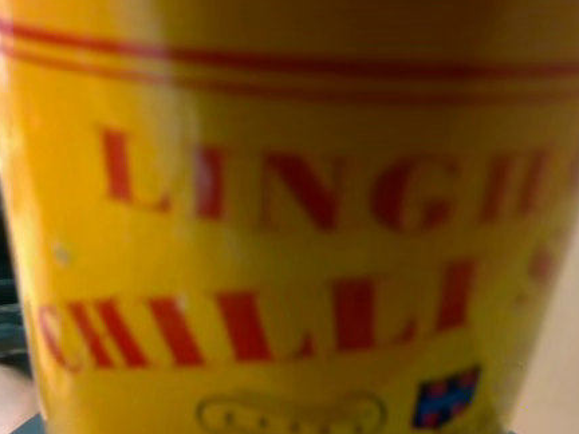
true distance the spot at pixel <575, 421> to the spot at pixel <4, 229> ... 581 mm.
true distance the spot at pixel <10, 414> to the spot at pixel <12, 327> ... 396 mm.
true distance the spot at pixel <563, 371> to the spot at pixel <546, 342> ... 39 mm.
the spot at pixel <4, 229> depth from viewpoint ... 244 mm.
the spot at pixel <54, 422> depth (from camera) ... 63 mm.
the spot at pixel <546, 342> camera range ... 533 mm.
